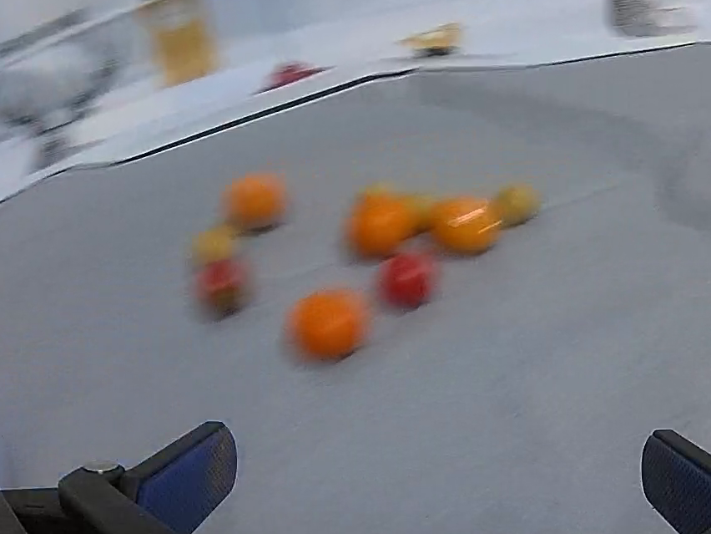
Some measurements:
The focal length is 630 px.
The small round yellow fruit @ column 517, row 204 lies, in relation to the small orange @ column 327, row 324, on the right side of it in the image.
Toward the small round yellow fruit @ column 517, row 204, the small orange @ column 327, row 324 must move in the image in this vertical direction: up.
